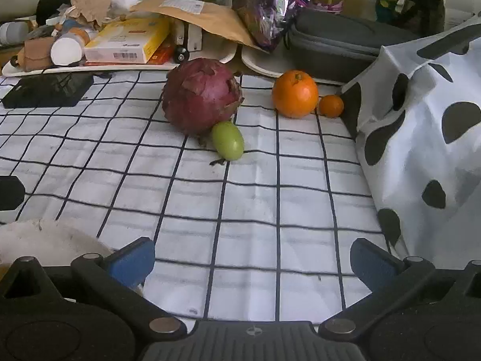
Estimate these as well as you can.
Query: If the robot turned its wrist camera as little as possible so that the spotted cloth at (462, 121) just slipped out of view, would it turn left or right?
[A] right
[B] left
Result: [B] left
Query: Was the camera aimed too far left to have the spotted cloth at (462, 121) centred?
[A] yes
[B] no
Result: [A] yes
